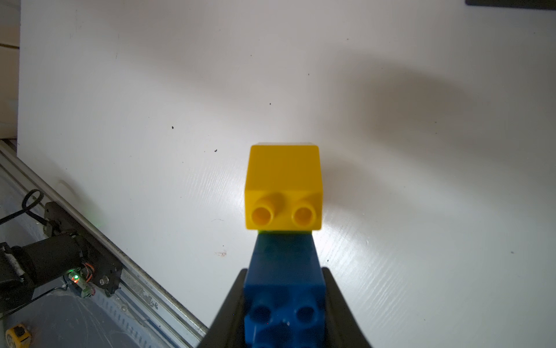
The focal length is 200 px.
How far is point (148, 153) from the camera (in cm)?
25.9
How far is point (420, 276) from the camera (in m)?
0.18
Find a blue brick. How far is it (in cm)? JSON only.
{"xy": [284, 288], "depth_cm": 6.7}
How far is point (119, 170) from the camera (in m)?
0.28
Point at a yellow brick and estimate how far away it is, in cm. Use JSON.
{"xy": [284, 179], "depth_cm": 8.7}
